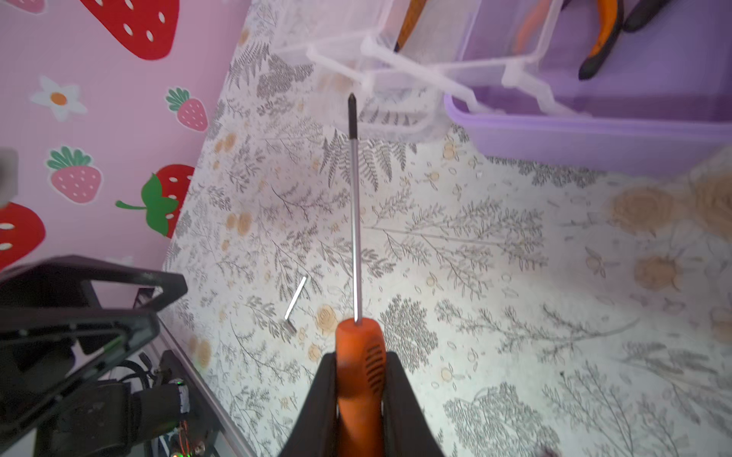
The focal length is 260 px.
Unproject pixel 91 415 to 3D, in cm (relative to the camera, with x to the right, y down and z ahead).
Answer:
(-32.1, 21.4, 30.3)

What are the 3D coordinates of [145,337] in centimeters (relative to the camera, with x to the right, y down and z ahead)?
(-12.0, 5.9, 14.1)

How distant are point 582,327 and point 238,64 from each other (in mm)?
680

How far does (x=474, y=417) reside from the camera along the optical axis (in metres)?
0.200

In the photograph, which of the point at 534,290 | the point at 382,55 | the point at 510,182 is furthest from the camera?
the point at 510,182

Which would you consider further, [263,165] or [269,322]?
[263,165]

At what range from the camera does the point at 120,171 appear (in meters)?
0.519

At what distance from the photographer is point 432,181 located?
0.847 feet

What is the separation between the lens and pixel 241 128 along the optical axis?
0.490m

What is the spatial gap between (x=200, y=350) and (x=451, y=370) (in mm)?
403

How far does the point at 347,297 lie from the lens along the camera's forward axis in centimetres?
28.5

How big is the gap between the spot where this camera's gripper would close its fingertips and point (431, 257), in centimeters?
16.4

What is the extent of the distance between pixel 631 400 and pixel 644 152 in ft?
0.462

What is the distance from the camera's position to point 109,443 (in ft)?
1.000

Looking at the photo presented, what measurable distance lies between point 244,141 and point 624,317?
532mm

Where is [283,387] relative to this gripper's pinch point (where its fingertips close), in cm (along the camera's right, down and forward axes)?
(-9.4, 13.6, 21.5)

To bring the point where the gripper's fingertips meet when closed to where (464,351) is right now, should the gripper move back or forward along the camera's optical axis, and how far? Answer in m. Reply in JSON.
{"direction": "forward", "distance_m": 0.118}

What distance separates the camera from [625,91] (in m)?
0.188

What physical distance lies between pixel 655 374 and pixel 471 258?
0.122m

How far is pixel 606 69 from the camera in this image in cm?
19.7

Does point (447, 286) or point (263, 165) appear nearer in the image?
point (447, 286)

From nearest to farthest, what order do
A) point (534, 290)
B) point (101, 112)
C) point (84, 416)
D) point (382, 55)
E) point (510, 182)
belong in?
point (382, 55), point (534, 290), point (510, 182), point (84, 416), point (101, 112)

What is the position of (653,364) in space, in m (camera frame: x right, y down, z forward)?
(0.178, 0.081, 0.156)

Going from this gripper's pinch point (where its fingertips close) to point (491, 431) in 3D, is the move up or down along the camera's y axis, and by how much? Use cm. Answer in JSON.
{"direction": "down", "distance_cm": 9.7}

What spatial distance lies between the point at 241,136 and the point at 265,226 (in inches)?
7.94

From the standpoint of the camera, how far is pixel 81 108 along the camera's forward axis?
460mm

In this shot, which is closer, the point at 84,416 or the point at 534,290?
the point at 534,290
